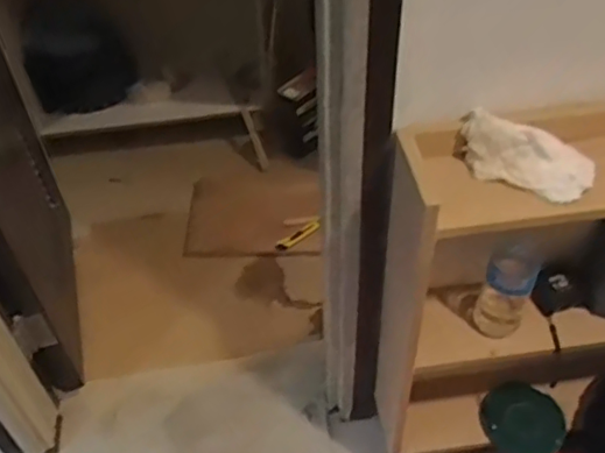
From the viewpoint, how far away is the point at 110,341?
1686 millimetres

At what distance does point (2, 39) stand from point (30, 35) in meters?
0.09

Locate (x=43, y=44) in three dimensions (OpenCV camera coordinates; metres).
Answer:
(-0.837, -0.588, 2.199)

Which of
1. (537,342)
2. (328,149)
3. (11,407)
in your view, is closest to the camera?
(328,149)

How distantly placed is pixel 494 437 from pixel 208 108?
4.553ft

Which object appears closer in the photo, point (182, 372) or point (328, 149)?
point (328, 149)

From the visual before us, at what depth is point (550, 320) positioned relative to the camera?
1197 millimetres

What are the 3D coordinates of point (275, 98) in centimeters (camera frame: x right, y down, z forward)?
(-8.9, -42.4, 224.8)

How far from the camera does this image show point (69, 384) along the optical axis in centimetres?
151.3

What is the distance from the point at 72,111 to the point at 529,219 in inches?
70.21

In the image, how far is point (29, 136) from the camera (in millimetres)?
1748

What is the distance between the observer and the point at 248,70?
7.160ft

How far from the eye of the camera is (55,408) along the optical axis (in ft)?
5.01

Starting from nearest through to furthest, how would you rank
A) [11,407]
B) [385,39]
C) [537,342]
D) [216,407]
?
1. [385,39]
2. [537,342]
3. [11,407]
4. [216,407]

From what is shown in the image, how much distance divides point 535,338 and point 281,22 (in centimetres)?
135.3

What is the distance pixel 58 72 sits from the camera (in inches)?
88.61

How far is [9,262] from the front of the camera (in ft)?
4.22

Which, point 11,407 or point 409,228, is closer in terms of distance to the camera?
point 409,228

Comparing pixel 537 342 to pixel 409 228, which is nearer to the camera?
pixel 409 228

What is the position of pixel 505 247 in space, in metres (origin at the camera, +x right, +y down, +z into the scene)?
(0.329, 0.034, 1.103)

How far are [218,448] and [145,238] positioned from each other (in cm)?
79.5

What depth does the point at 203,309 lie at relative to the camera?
67.28 inches

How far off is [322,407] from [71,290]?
710 millimetres
